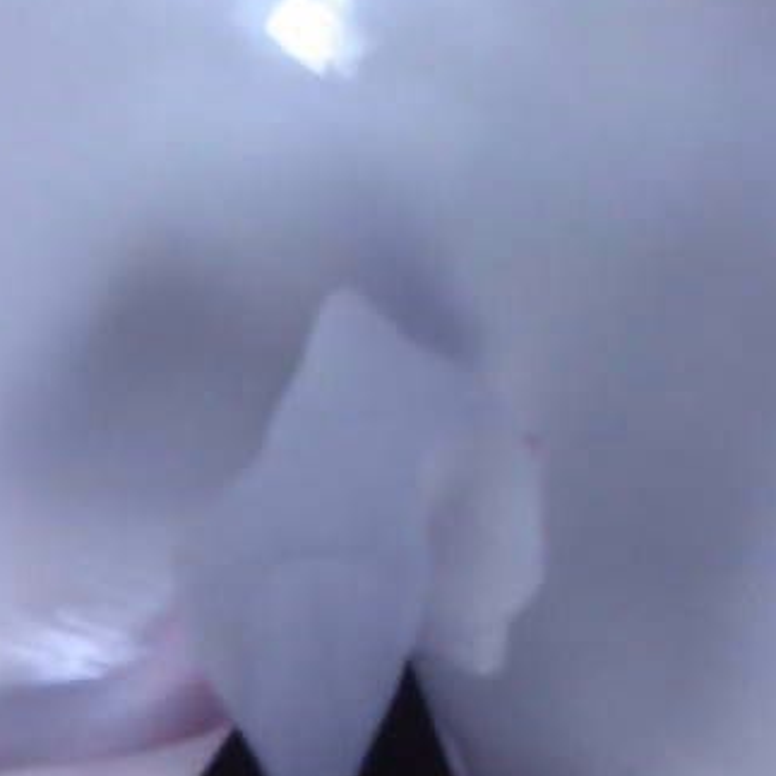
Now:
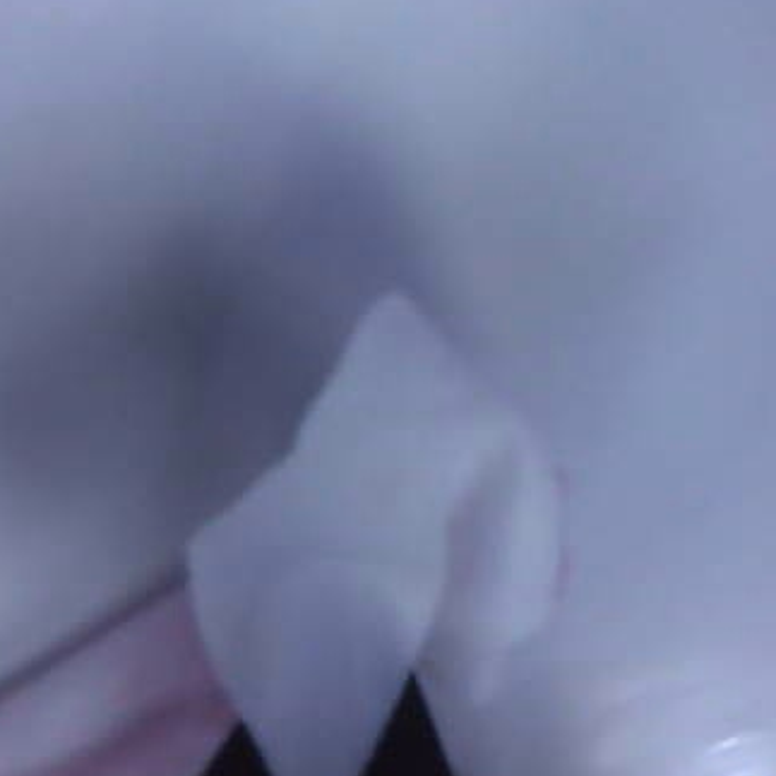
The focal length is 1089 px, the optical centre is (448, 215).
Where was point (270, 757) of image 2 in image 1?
on the gripper
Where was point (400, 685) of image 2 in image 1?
on the gripper
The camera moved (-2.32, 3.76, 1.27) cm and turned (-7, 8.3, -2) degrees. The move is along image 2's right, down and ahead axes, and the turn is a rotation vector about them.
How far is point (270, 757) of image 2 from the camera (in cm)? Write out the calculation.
Same point in image 1: it moves with the camera, so can't triangulate
Estimated depth ~ 7.8 cm
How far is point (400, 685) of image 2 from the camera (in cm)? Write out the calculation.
Same point in image 1: it moves with the camera, so can't triangulate
Estimated depth ~ 8.7 cm
